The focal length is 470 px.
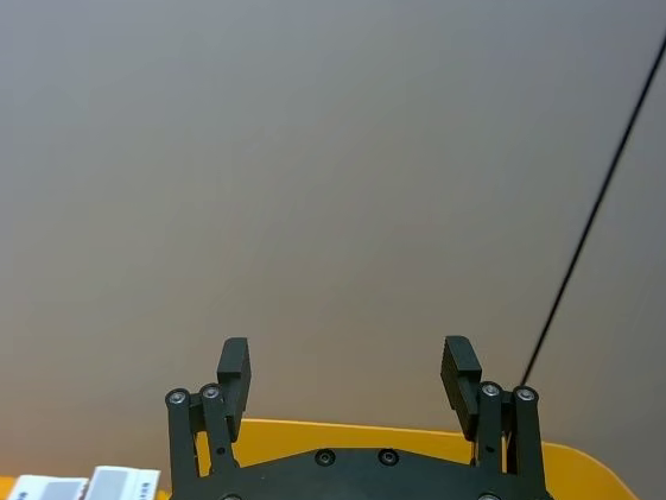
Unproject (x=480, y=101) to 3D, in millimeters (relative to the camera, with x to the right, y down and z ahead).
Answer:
(78, -78, 249)

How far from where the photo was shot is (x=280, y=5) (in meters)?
0.22

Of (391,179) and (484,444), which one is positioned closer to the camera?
(484,444)

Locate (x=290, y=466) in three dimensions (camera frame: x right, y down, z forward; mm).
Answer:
(-11, 55, 117)

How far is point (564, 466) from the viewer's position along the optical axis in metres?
0.35

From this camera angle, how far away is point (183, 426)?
13.4cm

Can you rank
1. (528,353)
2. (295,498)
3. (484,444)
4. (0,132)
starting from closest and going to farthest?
(295,498) → (484,444) → (0,132) → (528,353)

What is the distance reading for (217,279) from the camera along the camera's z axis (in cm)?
26.9

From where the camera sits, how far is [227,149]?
0.24 meters

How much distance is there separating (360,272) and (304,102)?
0.10 metres

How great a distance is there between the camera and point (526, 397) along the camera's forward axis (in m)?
0.14

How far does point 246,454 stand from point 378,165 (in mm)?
205

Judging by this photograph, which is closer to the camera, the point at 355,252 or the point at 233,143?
the point at 233,143

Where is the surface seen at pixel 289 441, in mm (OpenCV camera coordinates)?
(-30, 128, 308)

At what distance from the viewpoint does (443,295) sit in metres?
0.29

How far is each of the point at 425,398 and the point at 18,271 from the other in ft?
0.87

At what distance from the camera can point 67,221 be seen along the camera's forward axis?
0.24 metres

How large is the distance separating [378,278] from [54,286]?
18.7cm

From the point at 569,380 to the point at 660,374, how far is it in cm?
6.8

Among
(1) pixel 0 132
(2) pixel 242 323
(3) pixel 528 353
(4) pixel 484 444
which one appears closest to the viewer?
(4) pixel 484 444

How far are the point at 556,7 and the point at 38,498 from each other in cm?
36.4

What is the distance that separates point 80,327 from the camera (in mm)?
268

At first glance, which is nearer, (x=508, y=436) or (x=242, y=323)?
(x=508, y=436)
